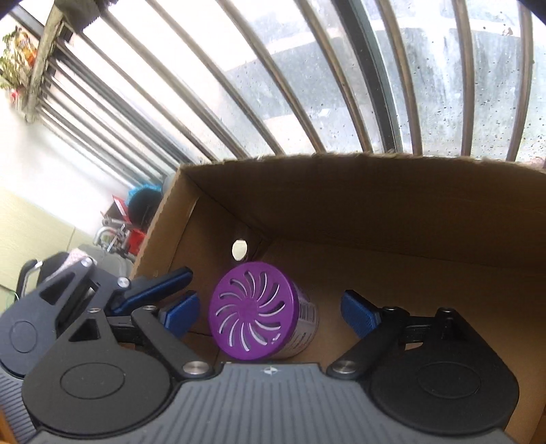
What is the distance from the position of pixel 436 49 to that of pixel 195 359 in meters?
0.556

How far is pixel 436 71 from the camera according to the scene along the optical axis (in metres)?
0.349

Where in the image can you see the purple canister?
(262, 312)

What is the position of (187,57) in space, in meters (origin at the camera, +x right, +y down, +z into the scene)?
(-0.199, -0.410, 0.460)

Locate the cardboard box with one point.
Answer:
(375, 205)

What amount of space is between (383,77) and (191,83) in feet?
1.479

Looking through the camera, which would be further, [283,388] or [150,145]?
[150,145]

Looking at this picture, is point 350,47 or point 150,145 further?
point 150,145

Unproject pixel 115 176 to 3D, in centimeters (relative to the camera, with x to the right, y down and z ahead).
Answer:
(-86.8, -31.8, 117.8)

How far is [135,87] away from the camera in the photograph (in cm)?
54.2

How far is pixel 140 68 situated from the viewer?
491 millimetres

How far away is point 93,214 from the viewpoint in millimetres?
1137

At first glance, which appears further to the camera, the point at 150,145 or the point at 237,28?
the point at 150,145

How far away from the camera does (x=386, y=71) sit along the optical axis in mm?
390

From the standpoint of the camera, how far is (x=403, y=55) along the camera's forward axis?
0.339 m

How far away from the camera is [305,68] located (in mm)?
441

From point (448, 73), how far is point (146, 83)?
0.728 m

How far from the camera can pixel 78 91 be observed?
58.7 cm

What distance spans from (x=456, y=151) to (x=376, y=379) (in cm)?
65.4
